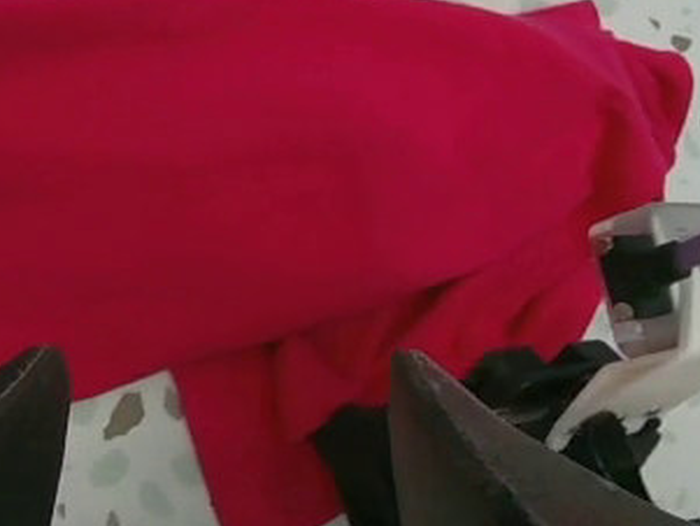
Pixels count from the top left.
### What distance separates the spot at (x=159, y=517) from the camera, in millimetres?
340 millimetres, roughly.

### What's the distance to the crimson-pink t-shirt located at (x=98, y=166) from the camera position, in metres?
Approximately 0.324 metres.

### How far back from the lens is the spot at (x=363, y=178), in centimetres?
The camera is 36.6 centimetres from the spot at (x=363, y=178).

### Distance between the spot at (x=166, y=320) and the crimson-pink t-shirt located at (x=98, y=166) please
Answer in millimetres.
Around 63 millimetres.

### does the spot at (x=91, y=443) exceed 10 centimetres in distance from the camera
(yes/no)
Yes

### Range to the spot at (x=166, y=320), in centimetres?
About 34.2 centimetres from the camera.

